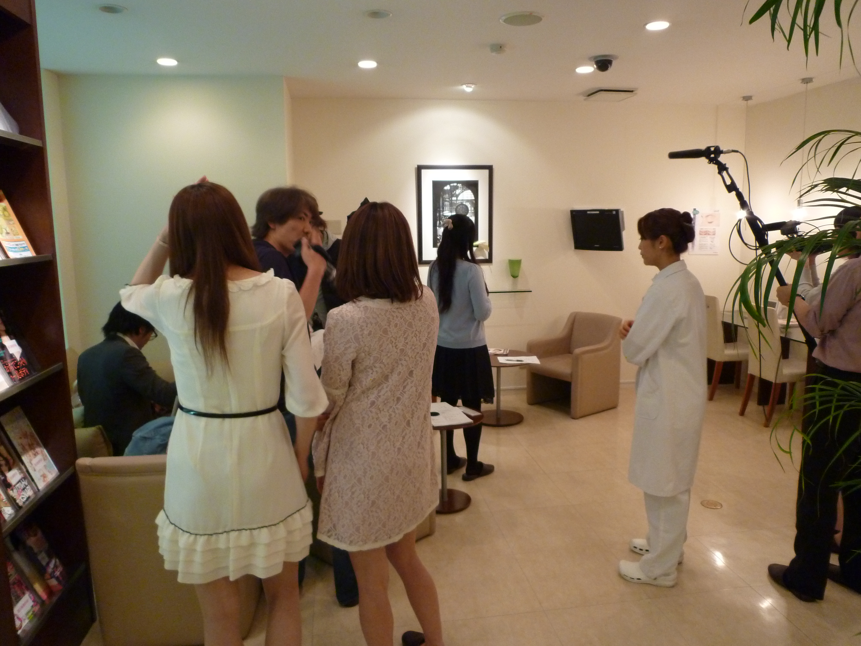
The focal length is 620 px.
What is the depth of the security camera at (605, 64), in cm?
396.6
